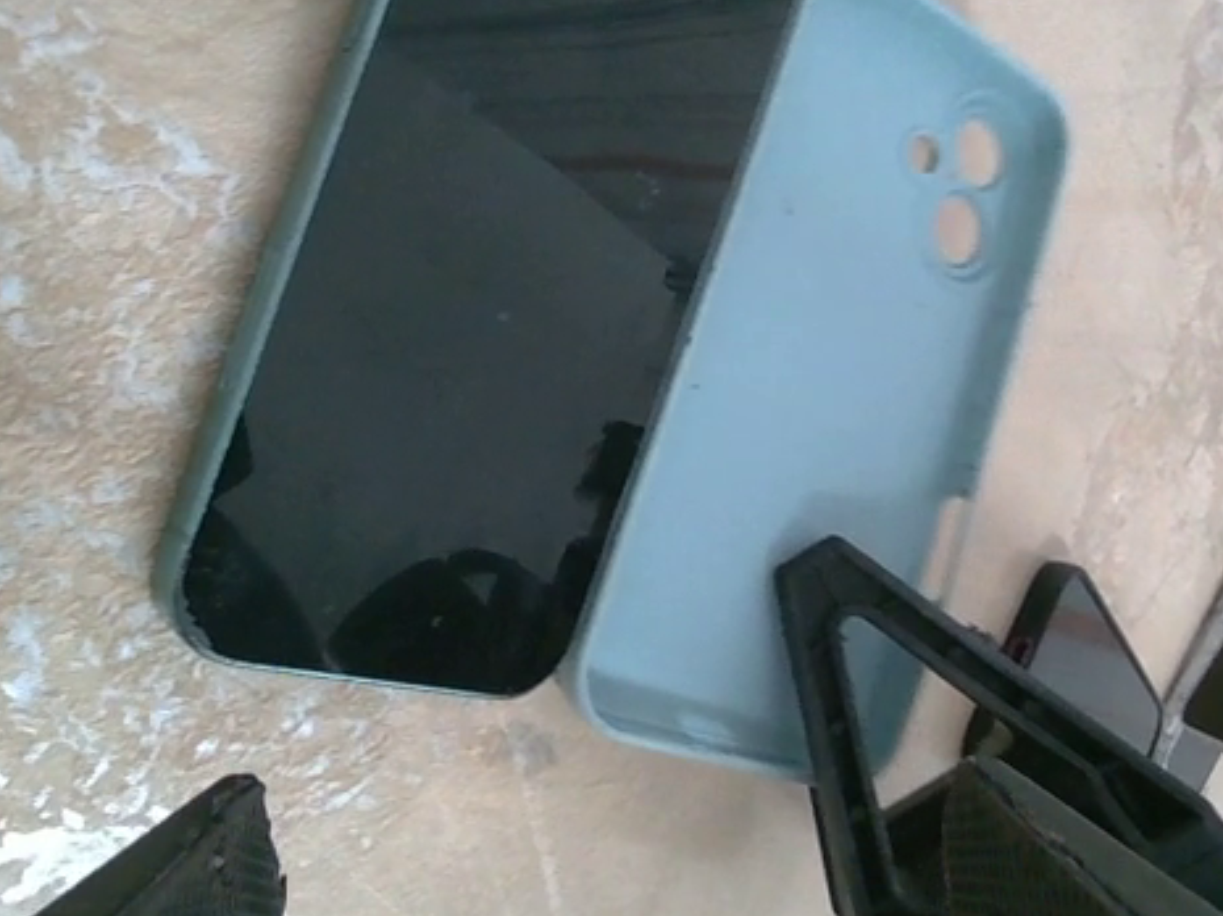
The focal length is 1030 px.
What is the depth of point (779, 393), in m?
0.207
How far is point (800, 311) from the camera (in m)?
0.205
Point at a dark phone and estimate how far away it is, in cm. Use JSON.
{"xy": [485, 261], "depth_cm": 14.6}
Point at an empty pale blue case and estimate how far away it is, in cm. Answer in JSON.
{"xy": [840, 364], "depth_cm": 21.8}
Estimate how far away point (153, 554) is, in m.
0.131
